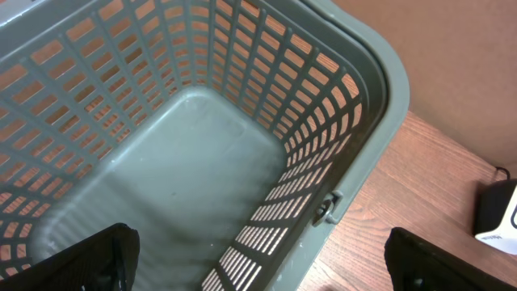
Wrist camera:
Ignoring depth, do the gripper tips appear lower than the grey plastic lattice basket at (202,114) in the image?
Yes.
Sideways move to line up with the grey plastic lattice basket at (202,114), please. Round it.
Should be 10 centimetres to the left.
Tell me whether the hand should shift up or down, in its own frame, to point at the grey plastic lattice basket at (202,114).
Move down.
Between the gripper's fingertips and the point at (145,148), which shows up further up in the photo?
The point at (145,148) is further up in the photo.
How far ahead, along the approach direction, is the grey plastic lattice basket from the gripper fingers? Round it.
Roughly 37 centimetres ahead of the tips.
